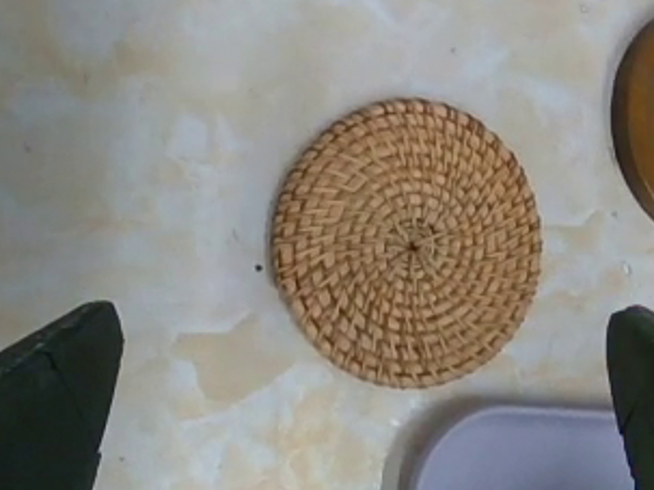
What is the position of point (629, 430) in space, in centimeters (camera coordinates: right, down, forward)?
(4.9, 3.0, 13.6)

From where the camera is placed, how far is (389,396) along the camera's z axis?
31.4cm

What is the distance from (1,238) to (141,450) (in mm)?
84

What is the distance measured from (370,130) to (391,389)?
9.6 centimetres

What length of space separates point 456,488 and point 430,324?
6.3 cm

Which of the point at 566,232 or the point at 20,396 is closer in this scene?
the point at 20,396

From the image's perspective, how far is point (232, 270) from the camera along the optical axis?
0.298m

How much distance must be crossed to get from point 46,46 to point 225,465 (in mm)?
155

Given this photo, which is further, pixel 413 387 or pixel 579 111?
pixel 579 111

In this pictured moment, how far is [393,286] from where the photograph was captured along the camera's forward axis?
12.21 inches

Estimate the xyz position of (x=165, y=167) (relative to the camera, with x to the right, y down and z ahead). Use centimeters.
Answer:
(-5.5, -2.7, 29.2)

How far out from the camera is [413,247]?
31.3cm

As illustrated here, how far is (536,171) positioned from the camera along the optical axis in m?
0.333

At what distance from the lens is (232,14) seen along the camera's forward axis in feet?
0.982

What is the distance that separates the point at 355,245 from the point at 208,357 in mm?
65

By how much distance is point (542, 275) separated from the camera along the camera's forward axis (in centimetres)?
33.3

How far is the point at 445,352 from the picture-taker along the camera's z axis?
1.035 feet

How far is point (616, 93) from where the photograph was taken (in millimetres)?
341

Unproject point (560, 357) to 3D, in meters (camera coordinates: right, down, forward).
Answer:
(0.093, 0.045, 0.334)

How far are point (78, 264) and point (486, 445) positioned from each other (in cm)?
16.4

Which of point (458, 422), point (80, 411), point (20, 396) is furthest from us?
point (458, 422)

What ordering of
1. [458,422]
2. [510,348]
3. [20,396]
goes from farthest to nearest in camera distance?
[510,348] > [458,422] > [20,396]

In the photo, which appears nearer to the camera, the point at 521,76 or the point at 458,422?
the point at 458,422
